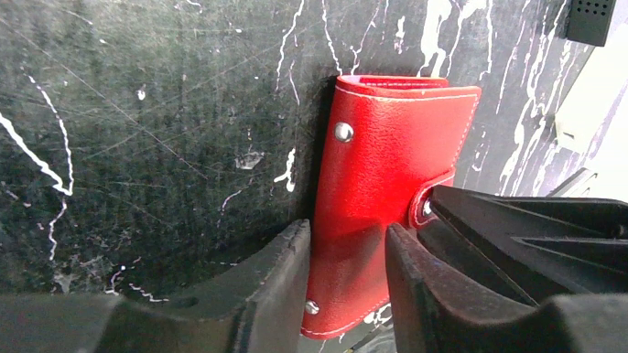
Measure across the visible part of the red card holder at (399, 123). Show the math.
Actual span ≈ 10.5 cm
Edge pixels: (360, 321), (410, 78)
Apparent span = √((410 − 360)² + (321 − 78)²) = 248 px
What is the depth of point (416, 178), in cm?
15.8
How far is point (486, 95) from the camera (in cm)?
22.2
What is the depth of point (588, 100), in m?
0.342
